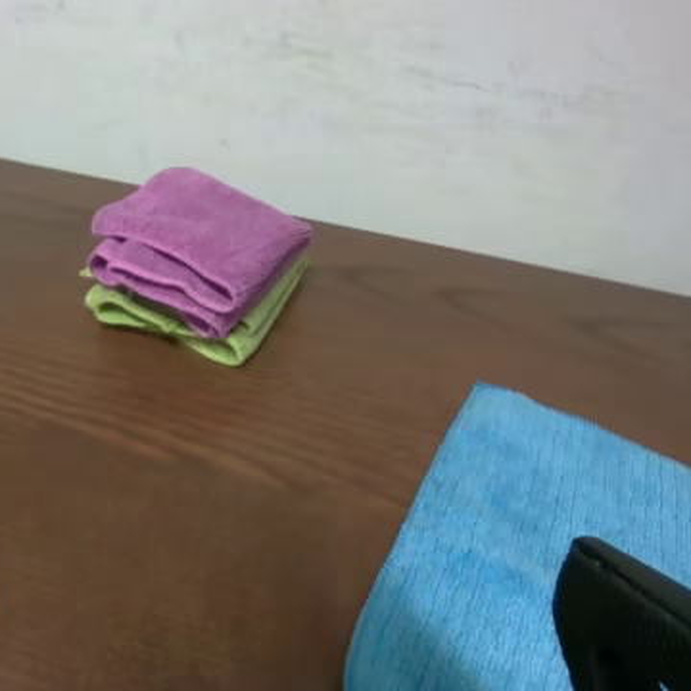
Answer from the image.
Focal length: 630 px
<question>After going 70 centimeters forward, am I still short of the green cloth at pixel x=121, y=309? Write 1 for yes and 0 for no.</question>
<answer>0</answer>
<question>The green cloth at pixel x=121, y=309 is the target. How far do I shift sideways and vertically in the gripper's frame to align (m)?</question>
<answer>0.10 meters to the left, 0.09 meters down</answer>
